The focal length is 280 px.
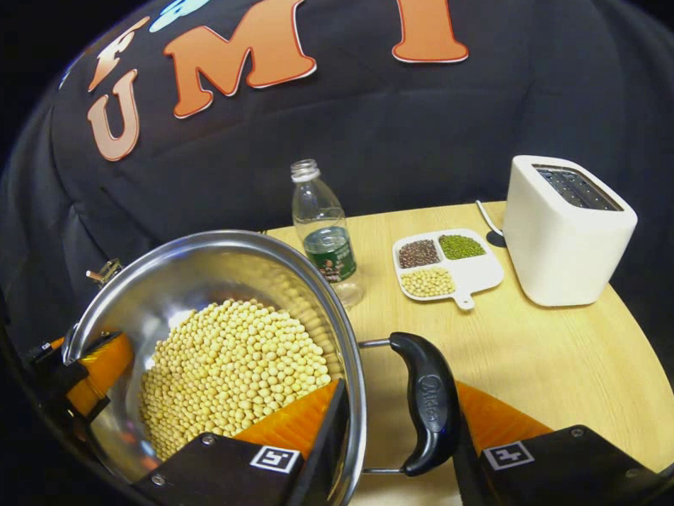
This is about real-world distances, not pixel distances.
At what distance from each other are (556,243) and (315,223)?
0.27m

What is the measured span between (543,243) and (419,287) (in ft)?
0.58

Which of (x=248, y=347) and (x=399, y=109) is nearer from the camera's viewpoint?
(x=248, y=347)

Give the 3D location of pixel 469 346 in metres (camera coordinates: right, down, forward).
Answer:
(0.151, 0.124, 0.273)

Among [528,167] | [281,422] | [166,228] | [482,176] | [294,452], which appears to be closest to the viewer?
[294,452]

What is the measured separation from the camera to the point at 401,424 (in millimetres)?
219

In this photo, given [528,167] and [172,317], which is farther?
[528,167]

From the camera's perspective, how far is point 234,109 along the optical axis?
1.649ft

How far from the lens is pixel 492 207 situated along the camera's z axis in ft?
1.72

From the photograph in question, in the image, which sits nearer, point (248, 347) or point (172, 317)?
point (248, 347)

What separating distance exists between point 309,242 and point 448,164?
0.43 m

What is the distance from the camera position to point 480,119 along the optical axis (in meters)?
0.47

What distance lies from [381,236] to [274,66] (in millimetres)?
474

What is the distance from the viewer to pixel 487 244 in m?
0.42

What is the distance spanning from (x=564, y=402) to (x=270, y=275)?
1.049 ft

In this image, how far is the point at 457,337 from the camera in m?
0.29

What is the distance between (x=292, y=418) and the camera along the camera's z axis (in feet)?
0.30

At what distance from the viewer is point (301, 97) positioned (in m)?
0.49

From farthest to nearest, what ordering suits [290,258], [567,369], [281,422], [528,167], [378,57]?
1. [378,57]
2. [528,167]
3. [567,369]
4. [290,258]
5. [281,422]

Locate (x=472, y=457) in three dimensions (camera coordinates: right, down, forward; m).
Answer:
(0.039, 0.075, 0.055)

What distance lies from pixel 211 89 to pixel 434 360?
2.235ft

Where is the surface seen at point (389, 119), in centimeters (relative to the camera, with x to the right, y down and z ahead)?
(9.8, -32.3, 51.1)

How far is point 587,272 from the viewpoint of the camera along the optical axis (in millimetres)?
218
